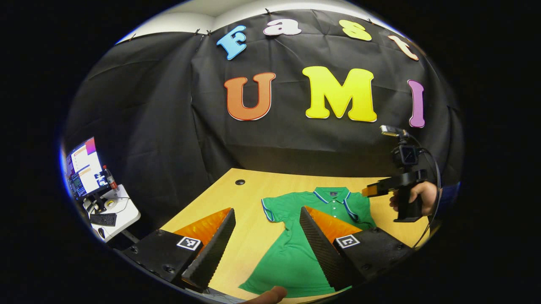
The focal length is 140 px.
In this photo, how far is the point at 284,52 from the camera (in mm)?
514

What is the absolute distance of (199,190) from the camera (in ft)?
2.793

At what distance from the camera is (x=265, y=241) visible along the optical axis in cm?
32.6

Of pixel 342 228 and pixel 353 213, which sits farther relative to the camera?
pixel 353 213

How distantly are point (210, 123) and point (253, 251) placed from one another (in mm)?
769

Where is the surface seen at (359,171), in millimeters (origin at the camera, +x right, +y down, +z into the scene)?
(481, 101, 597)

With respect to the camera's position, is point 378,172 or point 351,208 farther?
point 378,172

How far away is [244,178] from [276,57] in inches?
30.53

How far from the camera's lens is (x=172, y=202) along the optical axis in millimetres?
660

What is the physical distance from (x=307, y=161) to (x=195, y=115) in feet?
2.511

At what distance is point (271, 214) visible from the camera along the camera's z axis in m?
0.438

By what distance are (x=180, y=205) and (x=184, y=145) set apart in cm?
46.6

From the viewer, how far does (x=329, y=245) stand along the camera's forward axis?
0.220 feet

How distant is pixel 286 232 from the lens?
1.181ft

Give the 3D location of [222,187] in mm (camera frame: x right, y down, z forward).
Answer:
(-235, 187, 633)

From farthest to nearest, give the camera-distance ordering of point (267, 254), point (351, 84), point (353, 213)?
1. point (351, 84)
2. point (353, 213)
3. point (267, 254)

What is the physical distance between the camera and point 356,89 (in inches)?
18.34

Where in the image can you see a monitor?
[83, 166]
